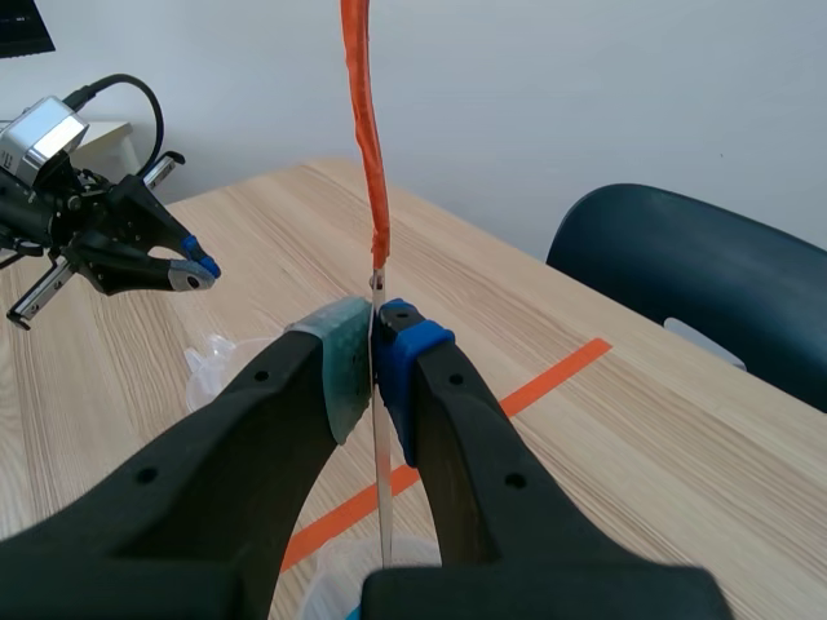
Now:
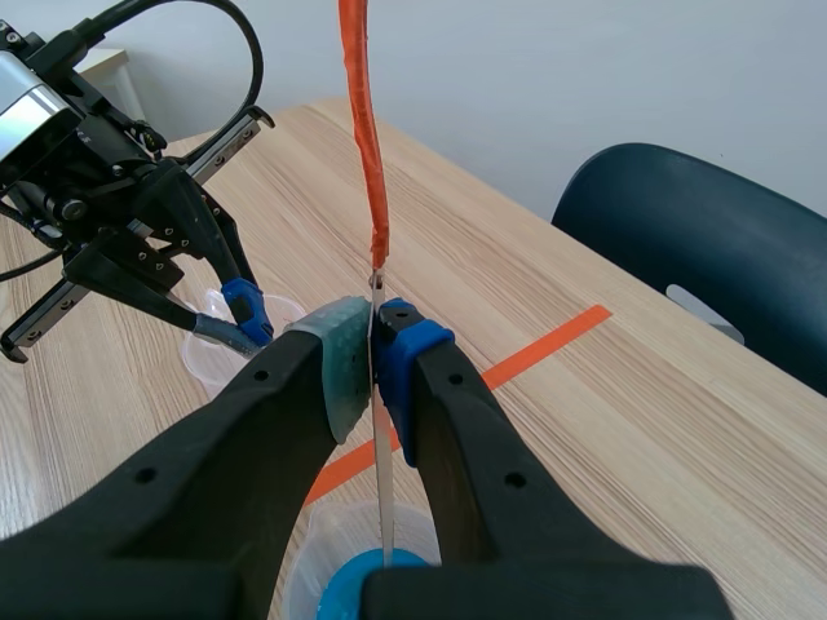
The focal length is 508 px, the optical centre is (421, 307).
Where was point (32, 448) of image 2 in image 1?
[28, 505]
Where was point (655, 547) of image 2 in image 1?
hidden
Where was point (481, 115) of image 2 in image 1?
[472, 169]
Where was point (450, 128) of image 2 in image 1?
[443, 182]
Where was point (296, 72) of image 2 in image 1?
[293, 136]
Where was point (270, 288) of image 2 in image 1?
[270, 334]
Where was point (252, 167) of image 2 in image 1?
[251, 223]
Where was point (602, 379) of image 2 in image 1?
[608, 410]
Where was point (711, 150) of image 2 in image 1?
[696, 191]
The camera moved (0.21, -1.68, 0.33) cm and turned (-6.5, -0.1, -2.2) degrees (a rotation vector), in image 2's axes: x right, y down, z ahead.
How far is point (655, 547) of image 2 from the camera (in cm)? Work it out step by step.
In image 1: hidden, so can't triangulate
Depth by eye ≈ 34.1 cm
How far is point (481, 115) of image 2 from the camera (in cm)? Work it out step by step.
In image 1: (472, 169)
Lens distortion: small
With the camera's turn undone = (472, 169) rotated by (6.5, 0.1, 2.2) degrees = (481, 107)
Parallax in y = 107 - 115 = -8 px, too small to triangulate
Depth by eye ≈ 104.6 cm
